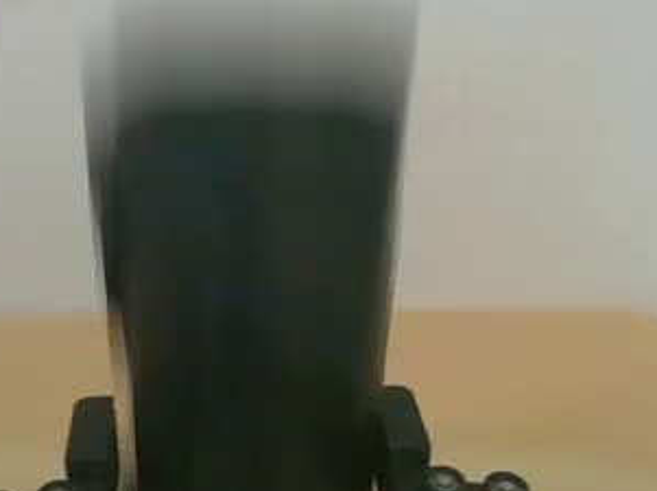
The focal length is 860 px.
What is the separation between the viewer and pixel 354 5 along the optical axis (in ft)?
1.010

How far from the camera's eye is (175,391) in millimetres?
142

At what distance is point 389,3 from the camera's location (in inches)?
12.16

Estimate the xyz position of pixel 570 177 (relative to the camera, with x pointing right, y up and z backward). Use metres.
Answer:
(0.092, 0.026, -0.348)

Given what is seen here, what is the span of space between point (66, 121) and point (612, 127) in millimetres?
207

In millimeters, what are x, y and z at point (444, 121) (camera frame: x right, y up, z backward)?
(42, 47, -333)

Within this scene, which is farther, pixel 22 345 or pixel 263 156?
pixel 22 345

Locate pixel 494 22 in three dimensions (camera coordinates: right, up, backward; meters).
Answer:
(0.058, 0.079, -0.316)

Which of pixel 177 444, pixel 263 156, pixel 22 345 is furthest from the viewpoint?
pixel 22 345

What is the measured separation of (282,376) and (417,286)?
0.231 meters

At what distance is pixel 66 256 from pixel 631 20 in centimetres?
23.4

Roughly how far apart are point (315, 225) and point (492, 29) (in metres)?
0.208

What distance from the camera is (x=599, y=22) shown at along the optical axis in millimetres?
317

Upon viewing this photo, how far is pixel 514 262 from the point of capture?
0.365 metres

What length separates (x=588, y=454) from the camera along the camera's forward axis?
37.5 centimetres

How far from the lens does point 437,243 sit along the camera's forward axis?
1.179 feet

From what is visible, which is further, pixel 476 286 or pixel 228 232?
pixel 476 286

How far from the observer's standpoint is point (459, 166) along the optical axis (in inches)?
13.49

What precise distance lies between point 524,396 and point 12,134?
233 millimetres

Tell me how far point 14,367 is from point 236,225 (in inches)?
10.24

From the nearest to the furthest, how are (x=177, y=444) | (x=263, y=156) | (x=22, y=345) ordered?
(x=263, y=156), (x=177, y=444), (x=22, y=345)

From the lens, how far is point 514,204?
352 millimetres
